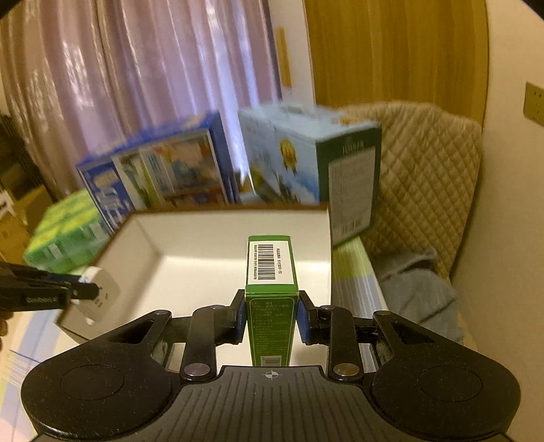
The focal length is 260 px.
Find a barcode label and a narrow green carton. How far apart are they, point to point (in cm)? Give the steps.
Barcode label: at (276, 359), depth ≈ 13.4 cm
Narrow green carton: at (271, 279), depth ≈ 11.0 cm
Difference across the image ≈ 5.2 cm
Depth difference = 13.4 − 11.0 = 2.4 cm
Distance = √(difference across the image² + depth difference²) = √(5.2² + 2.4²) = 5.7 cm
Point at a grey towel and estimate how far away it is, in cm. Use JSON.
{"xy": [416, 293], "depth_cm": 51.7}
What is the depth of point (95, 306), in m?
0.23
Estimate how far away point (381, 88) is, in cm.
44.7
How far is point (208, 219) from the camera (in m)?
0.39
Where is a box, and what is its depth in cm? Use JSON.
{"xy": [306, 155], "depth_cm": 32.6}
